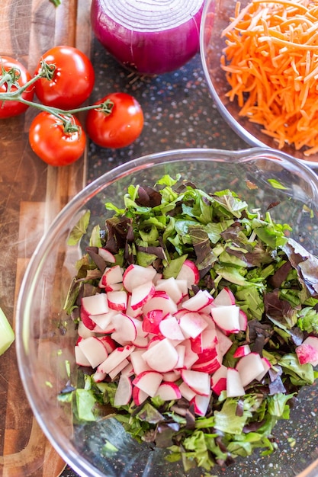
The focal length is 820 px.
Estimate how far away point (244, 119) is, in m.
0.62
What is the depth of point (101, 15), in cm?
60.2
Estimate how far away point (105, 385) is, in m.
0.52
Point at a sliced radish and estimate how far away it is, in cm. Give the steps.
Location: (249, 367)
Opposite edges: (242, 385), (256, 353)
Span in pixels = √((256 - 242)² + (385 - 353)²) = 35 px
True span ≈ 2.2 cm
Distance from the camera = focal length × true span / span in pixels = 820 × 2.2 / 35 = 51.5 cm
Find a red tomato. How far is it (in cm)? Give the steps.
Location: (65, 78)
Opposite edges: (56, 107), (75, 48)
Span in pixels = √((75 - 56)² + (107 - 48)²) = 62 px
True span ≈ 4.5 cm
Distance from the camera = focal length × true span / span in pixels = 820 × 4.5 / 62 = 59.5 cm
